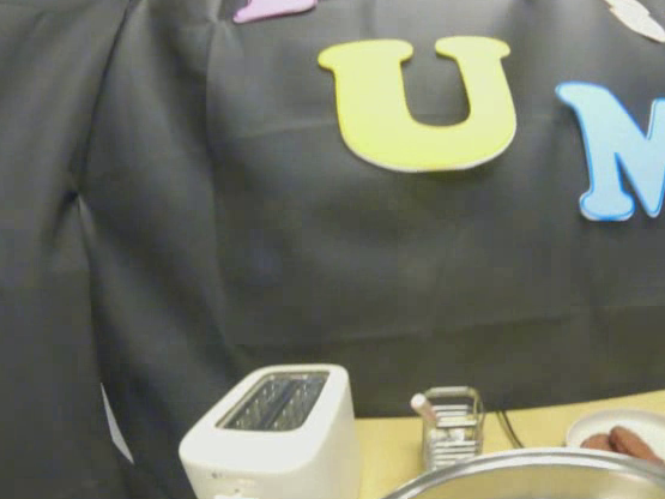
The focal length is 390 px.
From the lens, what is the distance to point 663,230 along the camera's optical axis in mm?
547

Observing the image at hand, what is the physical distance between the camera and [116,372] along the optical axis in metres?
0.690

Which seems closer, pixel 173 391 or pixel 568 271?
pixel 568 271

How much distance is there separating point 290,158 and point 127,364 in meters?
0.562

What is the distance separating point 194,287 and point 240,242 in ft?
0.423

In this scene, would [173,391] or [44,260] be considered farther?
[173,391]

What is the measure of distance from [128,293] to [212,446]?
52.3 centimetres

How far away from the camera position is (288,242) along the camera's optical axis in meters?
0.659

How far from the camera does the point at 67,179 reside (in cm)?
65.6

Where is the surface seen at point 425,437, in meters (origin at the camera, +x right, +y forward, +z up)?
(0.119, 0.424, -0.269)

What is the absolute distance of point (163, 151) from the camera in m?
0.687

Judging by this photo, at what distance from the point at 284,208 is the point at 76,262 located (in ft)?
1.433

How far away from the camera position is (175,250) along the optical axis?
0.684 meters

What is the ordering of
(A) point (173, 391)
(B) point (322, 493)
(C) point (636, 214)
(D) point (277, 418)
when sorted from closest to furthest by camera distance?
(B) point (322, 493)
(D) point (277, 418)
(C) point (636, 214)
(A) point (173, 391)

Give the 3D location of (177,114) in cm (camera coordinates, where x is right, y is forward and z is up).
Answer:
(-30.8, 68.7, 32.0)

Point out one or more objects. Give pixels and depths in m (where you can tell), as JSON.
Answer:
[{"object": "white toaster", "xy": [276, 448], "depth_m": 0.274}, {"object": "wire utensil rack", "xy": [452, 421]}]

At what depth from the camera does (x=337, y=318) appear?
645 millimetres

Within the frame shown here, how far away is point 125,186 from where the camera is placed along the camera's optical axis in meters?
0.695
